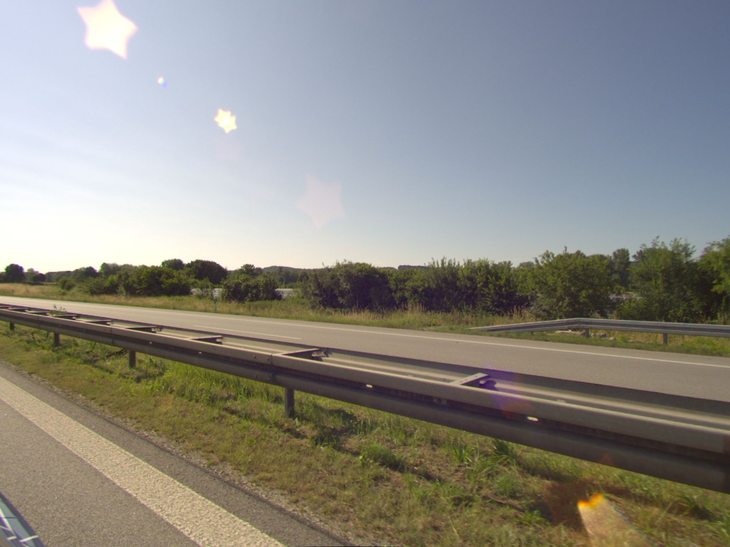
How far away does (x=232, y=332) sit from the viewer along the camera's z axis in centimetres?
1499

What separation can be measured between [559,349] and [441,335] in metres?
4.58

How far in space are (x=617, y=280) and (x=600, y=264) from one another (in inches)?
74.7

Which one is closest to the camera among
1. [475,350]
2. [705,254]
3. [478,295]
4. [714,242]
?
[475,350]

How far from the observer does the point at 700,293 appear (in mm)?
19996

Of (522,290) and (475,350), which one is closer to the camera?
(475,350)

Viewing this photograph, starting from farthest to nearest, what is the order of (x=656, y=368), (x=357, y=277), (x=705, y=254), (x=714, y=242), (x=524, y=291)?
(x=357, y=277)
(x=524, y=291)
(x=705, y=254)
(x=714, y=242)
(x=656, y=368)

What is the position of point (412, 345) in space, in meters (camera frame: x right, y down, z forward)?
(1.26, 1.88, 12.25)

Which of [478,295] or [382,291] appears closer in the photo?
[478,295]

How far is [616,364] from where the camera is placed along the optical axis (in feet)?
31.4

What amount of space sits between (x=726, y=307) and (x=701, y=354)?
11.7 meters

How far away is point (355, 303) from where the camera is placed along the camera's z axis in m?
33.4

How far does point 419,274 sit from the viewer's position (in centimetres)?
3062

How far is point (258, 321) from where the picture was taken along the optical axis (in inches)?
845

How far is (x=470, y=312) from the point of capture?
27.1 meters

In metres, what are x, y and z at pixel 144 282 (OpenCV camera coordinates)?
(-25.87, 1.05, 52.80)

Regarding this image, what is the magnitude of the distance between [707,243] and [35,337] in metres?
25.4

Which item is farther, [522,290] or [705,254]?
[522,290]

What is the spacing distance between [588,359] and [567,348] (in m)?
2.47

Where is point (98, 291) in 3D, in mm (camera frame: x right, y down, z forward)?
(-37799, 2579, 63600)

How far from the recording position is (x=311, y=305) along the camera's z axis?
36335 mm

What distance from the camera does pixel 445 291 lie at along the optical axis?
28.9m

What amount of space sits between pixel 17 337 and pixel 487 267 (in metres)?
23.4
